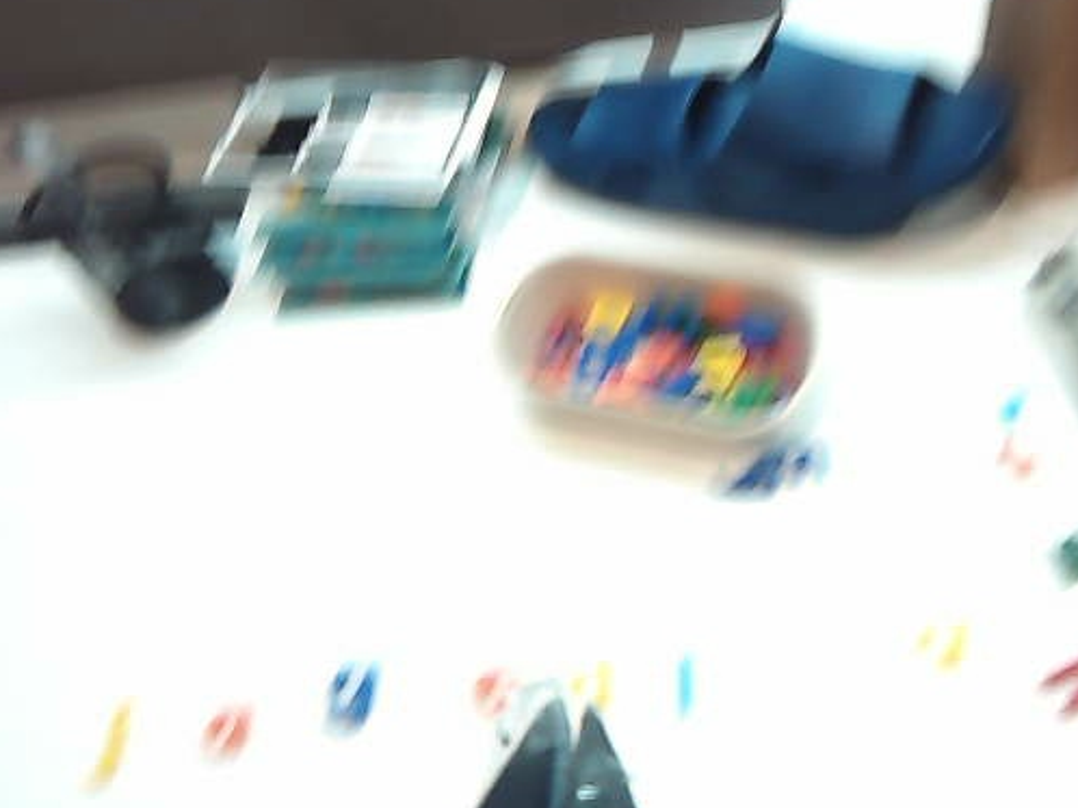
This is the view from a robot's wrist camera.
For a two-finger grasp, how wide is the blue slipper?
a: 58 mm
b: 111 mm
b

Along the viewing direction, how far away is the blue slipper?
a: 1775 mm
b: 3109 mm
c: 1013 mm
d: 579 mm
d

